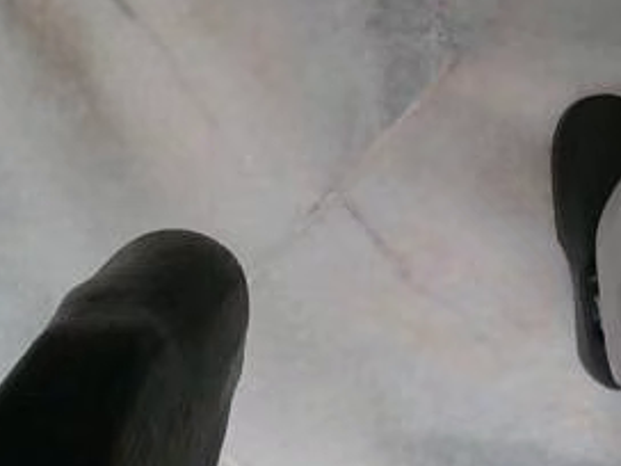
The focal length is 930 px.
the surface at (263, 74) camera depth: 601 mm
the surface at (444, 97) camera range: 580 mm
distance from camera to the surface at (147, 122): 619 mm
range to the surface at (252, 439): 636 mm
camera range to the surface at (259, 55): 600 mm
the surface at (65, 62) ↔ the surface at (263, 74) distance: 127 mm
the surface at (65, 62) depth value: 625 mm
